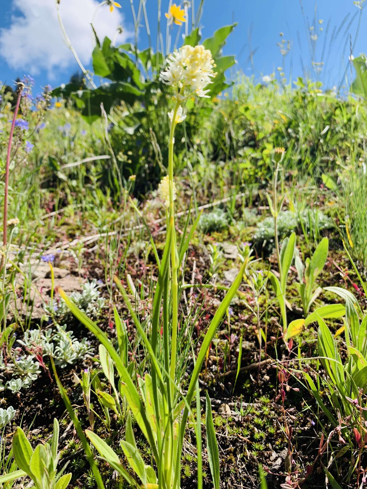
3D dist the green broad leaf near (121,370) to the green flower stem near (173,249) - 3.7 in
deeper of point (365,328) and the green broad leaf near (121,370) - point (365,328)
camera-to-green flower stem near (173,249) distance - 11.3 in
